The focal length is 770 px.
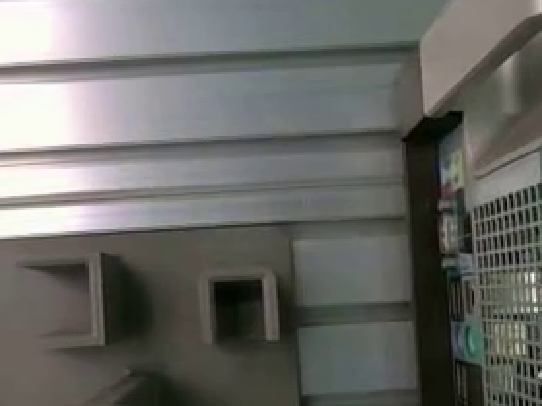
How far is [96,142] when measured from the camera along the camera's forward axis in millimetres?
355

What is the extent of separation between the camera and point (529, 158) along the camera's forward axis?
0.243 meters

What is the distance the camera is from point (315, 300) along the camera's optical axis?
1.150 feet

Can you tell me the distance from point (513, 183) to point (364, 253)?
0.108m

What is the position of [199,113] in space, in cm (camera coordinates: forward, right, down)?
(35.8, -3.3, -4.0)

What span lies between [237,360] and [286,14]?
160mm

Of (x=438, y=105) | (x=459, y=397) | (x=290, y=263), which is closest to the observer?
(x=438, y=105)

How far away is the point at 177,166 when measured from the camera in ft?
1.166

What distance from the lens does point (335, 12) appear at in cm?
36.6

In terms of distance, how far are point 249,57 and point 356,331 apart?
0.135 metres

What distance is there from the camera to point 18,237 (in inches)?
13.69

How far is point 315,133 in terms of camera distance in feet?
1.180

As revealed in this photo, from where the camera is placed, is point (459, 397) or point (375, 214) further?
point (375, 214)

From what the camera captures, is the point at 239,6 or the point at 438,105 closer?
the point at 438,105

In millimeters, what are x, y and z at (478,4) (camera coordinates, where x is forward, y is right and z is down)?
(238, 62, -59)

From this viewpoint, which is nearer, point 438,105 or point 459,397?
point 438,105

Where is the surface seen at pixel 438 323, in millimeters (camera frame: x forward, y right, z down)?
(334, 72, 53)

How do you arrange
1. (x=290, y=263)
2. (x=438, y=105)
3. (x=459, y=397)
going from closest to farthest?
(x=438, y=105) → (x=459, y=397) → (x=290, y=263)

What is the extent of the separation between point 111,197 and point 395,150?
13.2 cm

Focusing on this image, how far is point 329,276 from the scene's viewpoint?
1.156 ft

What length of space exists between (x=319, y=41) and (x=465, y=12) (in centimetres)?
12.1

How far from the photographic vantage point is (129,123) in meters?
0.356

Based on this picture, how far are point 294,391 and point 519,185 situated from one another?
144mm
